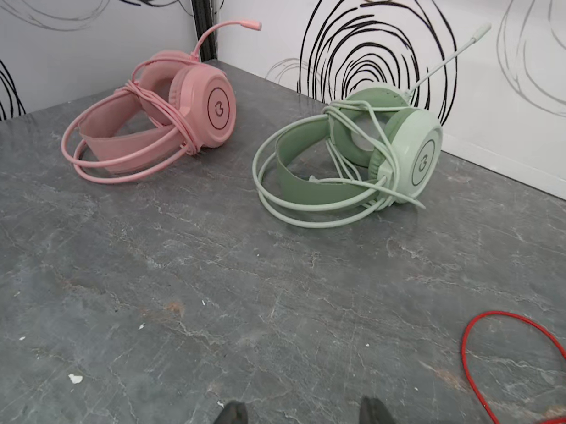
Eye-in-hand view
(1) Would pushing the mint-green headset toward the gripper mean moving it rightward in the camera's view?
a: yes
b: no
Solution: b
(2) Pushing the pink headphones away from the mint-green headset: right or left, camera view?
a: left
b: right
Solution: a
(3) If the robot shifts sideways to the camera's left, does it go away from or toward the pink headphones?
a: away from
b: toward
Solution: b
